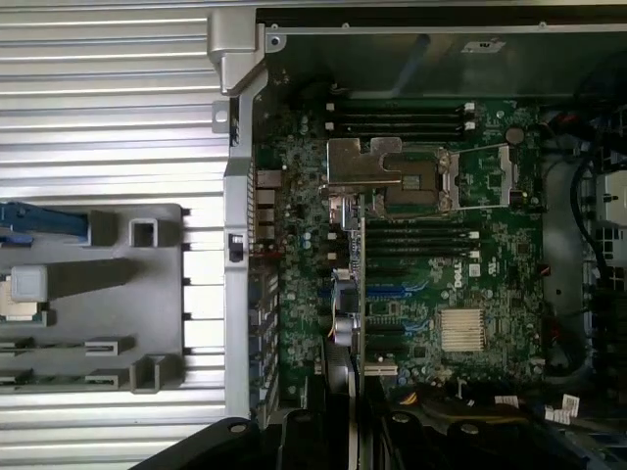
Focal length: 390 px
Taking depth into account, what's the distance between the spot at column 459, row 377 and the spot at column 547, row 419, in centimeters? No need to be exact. 9
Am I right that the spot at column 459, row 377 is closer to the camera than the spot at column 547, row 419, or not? no
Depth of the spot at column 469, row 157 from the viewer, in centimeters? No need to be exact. 42
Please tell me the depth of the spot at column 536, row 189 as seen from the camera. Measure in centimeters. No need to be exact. 41
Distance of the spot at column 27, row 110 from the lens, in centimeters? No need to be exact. 45
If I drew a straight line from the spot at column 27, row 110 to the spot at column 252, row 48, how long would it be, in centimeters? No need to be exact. 34
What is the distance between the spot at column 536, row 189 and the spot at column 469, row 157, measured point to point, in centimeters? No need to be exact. 8
